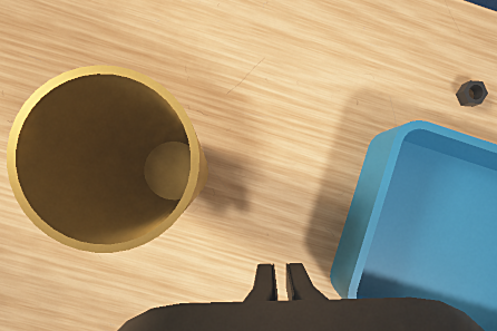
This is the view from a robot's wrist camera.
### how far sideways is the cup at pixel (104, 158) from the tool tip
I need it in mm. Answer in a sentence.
To line the gripper up with the cup at pixel (104, 158), it needs to move 92 millimeters left.

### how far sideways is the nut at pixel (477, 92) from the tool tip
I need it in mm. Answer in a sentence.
To line the gripper up with the nut at pixel (477, 92), it needs to move 148 millimeters right.

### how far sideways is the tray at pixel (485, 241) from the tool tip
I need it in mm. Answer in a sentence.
To line the gripper up with the tray at pixel (485, 241), it needs to move 155 millimeters right.

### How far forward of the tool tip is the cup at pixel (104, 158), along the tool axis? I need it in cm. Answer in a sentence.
The approach depth from the fingertips to the cup at pixel (104, 158) is about 0.7 centimeters.

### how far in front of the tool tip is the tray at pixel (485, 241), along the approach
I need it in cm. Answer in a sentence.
To be level with the tray at pixel (485, 241), the gripper must still advance 5.5 centimeters.

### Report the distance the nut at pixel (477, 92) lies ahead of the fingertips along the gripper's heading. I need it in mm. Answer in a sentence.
In the gripper's forward direction, the gap from the tips to the nut at pixel (477, 92) measures 75 millimeters.

